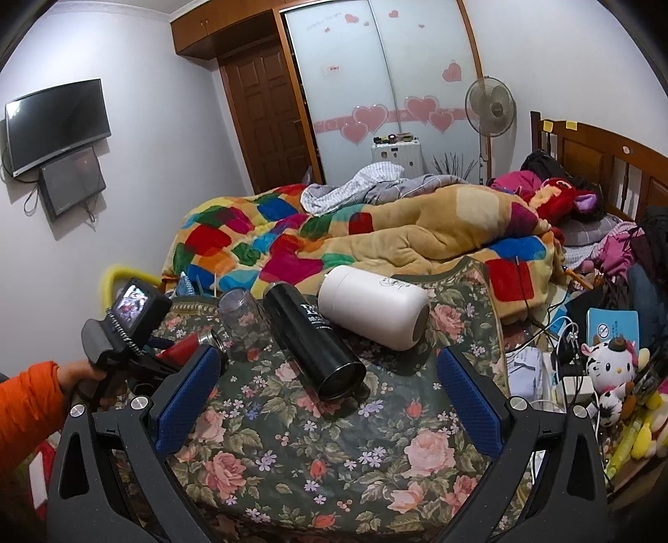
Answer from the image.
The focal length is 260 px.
Q1. Guess how far the black tumbler seen at [335, 372] is from the lens. Report lengths in centimetres.
A1. 24.8 cm

Q2. What's the overall length of the white tumbler seen at [386, 310] in centimetres?
A2. 14.3 cm

Q3. Edge to edge, how wide is the white tumbler seen at [386, 310] in centimetres?
A3. 7.8 cm

Q4. Work out which of the colourful quilt seen at [251, 242] and the white tumbler seen at [386, 310] is closer to the camera.
A4. the white tumbler

